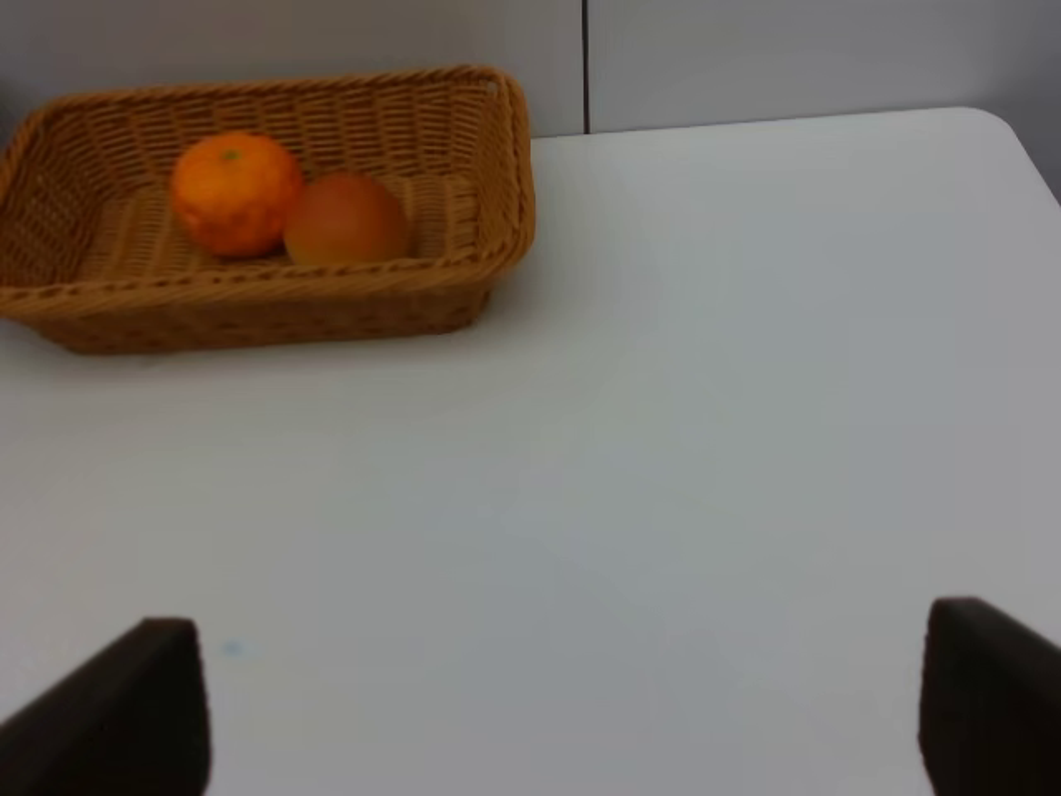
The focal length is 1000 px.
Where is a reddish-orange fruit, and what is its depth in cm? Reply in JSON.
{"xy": [237, 181], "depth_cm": 55.0}
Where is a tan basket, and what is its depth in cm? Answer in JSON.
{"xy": [60, 256], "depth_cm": 57.7}
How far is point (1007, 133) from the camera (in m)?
0.65
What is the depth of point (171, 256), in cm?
59.6
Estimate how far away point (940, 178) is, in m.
0.62
